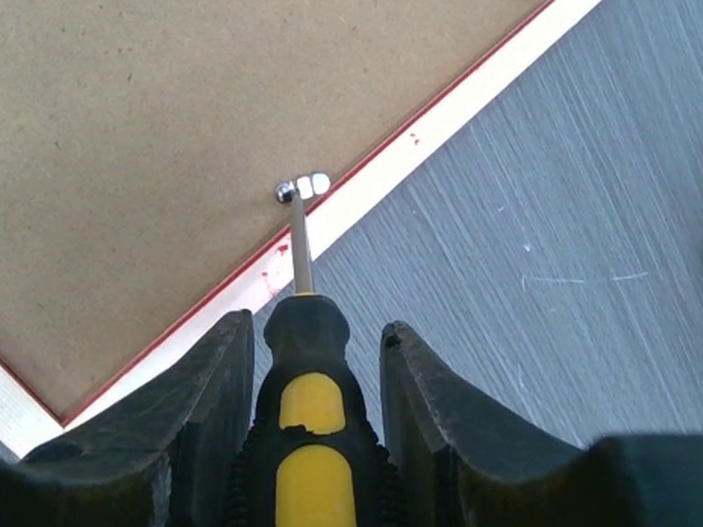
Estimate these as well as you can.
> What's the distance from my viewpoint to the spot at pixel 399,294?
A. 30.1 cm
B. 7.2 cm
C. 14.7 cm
A
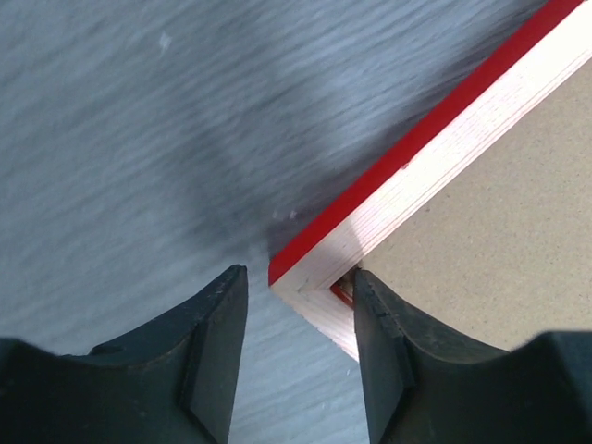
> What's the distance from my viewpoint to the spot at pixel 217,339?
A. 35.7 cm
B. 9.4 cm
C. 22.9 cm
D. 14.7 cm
B
